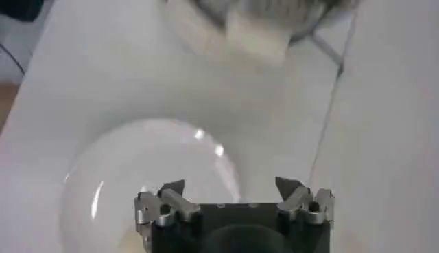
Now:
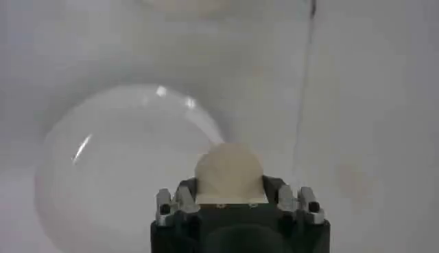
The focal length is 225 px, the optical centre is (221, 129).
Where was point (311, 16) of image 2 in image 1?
[337, 77]
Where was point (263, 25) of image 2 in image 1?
[291, 79]
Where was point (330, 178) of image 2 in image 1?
[334, 238]
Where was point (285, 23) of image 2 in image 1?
[311, 79]
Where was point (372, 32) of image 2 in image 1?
[393, 107]
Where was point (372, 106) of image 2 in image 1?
[385, 178]
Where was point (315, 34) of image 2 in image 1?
[339, 94]
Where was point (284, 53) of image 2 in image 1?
[306, 107]
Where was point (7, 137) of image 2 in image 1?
[48, 148]
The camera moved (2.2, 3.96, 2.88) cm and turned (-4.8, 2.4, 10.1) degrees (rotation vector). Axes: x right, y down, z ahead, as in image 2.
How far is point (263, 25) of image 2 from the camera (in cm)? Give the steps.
Same point in image 1: (291, 79)
Lens distortion: small
Without the rotation = (291, 79) rotated by (4.8, -2.4, -10.1) degrees = (271, 49)
Shift in y = 49 − 25 = 24 px
Pixels from centre = 49 − 129 = -80 px
Depth = (focal length × move down − pixels from centre × move ahead) / shift = (225 × 3.96 − (-80) × 2.88) / 24 = (891 − (-230.4)) / 24 = 1121.4 / 24 = 46.7 cm
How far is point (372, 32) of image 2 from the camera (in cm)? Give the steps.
Same point in image 1: (393, 107)
Lens distortion: small
Without the rotation = (393, 107) rotated by (4.8, -2.4, -10.1) degrees = (373, 60)
Shift in y = 60 − 32 = 28 px
Pixels from centre = 60 − 129 = -69 px
Depth = (focal length × move down − pixels from centre × move ahead) / shift = (225 × 3.96 − (-69) × 2.88) / 28 = (891 − (-198.72)) / 28 = 1089.72 / 28 = 38.9 cm
